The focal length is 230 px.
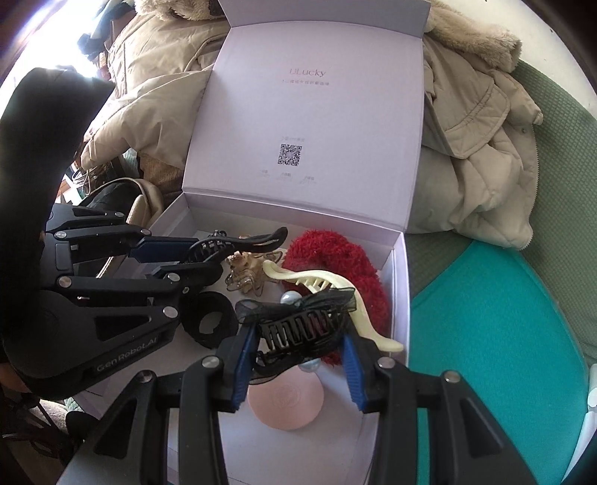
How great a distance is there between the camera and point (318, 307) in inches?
4.38

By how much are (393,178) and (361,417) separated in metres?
0.190

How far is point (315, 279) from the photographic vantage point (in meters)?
0.142

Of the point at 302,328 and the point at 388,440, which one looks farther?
the point at 302,328

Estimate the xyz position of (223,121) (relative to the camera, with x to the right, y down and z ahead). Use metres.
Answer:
(-0.072, -0.134, 0.189)

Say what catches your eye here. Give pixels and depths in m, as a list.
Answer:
- black bow clip [302, 328]: 0.106 m
- open lilac box [401, 261]: 0.167 m

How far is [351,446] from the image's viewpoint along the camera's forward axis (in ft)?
0.388

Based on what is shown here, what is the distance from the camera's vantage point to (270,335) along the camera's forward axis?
105 mm

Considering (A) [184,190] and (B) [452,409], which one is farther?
(A) [184,190]

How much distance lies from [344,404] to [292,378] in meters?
0.049

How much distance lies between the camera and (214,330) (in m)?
0.159

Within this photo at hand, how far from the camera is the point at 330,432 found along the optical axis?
0.128 metres

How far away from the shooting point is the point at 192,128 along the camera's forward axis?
197 mm

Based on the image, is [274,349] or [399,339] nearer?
[274,349]

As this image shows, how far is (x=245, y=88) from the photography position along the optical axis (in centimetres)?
17.8

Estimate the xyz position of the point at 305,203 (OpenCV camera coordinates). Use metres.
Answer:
(0.007, -0.045, 0.192)

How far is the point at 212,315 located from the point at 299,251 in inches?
3.39

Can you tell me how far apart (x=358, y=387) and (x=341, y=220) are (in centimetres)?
14.2
